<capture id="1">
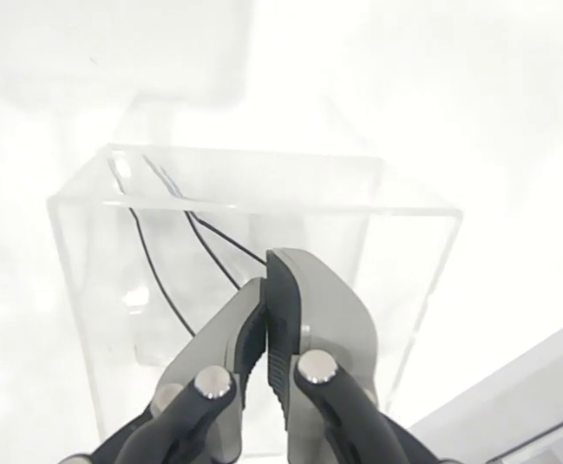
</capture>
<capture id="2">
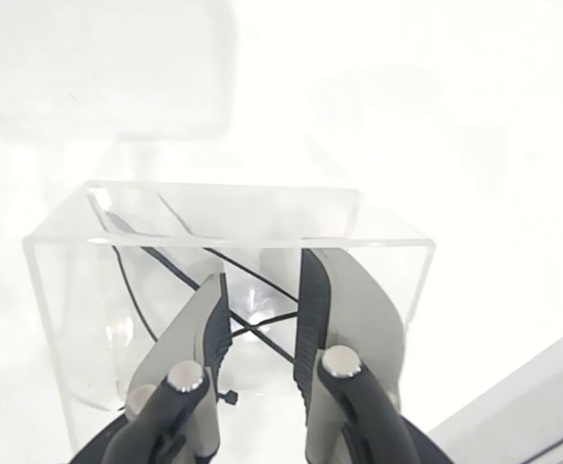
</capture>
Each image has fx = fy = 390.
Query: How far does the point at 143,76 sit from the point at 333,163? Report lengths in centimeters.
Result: 6.1
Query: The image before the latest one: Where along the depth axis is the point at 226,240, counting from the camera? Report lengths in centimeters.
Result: 13.4
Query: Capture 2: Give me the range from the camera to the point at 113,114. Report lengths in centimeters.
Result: 11.0
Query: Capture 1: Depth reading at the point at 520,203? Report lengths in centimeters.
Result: 14.8
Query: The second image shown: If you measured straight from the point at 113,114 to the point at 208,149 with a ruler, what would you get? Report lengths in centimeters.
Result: 2.8
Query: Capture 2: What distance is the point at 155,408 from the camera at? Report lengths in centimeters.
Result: 7.4
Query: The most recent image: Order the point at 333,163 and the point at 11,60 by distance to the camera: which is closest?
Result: point at 11,60
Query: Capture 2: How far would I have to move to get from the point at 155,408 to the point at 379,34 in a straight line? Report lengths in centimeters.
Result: 11.3
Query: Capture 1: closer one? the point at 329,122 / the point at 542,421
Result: point at 329,122
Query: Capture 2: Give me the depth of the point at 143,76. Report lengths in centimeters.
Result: 10.8
